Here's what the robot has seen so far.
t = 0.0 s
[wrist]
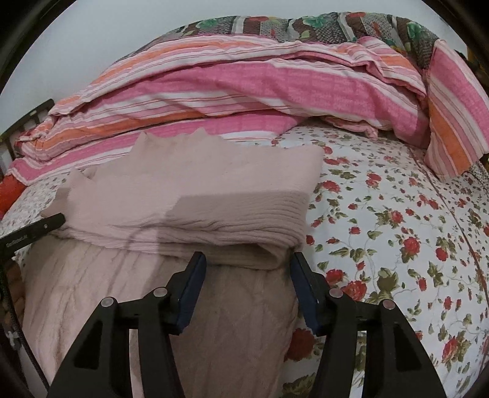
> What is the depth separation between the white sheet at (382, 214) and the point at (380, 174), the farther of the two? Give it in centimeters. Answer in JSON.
{"value_cm": 5.3}
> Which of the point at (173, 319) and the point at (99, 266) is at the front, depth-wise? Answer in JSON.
{"value": "point at (173, 319)"}
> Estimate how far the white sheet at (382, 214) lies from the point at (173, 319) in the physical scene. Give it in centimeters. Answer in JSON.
{"value_cm": 18.5}
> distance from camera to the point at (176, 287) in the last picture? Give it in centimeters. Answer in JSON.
{"value_cm": 7.9}
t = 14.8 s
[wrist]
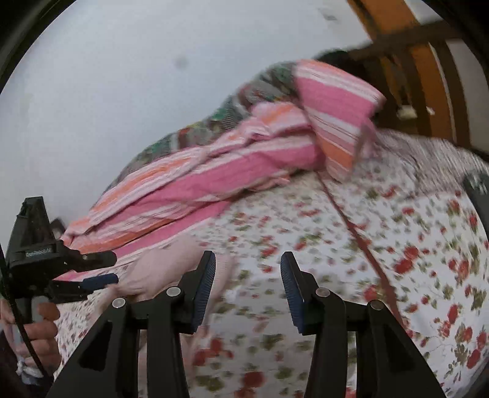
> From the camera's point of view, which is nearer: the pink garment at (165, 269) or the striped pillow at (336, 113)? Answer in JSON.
{"value": "pink garment"}
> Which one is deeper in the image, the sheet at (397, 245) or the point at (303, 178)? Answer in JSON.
{"value": "point at (303, 178)"}
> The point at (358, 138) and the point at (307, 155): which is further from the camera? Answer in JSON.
{"value": "point at (307, 155)"}
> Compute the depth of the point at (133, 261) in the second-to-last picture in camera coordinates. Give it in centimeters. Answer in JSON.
{"value_cm": 12.4}
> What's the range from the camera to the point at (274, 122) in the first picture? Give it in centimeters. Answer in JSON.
{"value_cm": 30.4}
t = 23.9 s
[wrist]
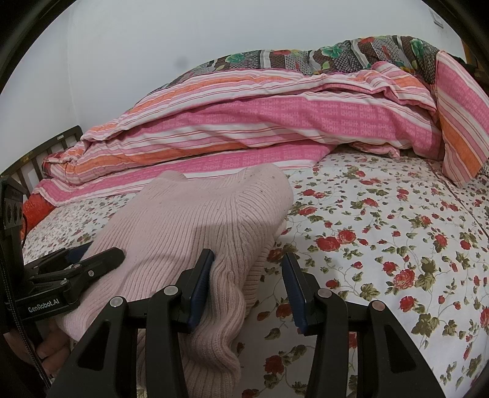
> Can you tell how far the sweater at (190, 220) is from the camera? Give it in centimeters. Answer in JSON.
{"value_cm": 14.7}
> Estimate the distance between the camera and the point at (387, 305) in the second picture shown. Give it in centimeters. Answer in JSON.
{"value_cm": 11.5}
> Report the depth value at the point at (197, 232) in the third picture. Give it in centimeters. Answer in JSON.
{"value_cm": 13.6}
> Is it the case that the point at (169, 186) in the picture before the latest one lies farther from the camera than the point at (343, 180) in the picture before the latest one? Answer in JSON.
{"value": true}
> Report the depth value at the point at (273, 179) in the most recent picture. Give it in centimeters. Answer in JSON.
{"value_cm": 17.3}
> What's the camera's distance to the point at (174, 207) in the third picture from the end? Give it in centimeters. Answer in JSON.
{"value_cm": 14.1}
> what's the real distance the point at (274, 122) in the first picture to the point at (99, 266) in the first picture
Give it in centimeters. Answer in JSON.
{"value_cm": 32.3}
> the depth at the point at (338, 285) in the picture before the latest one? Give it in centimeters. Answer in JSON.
{"value_cm": 15.8}
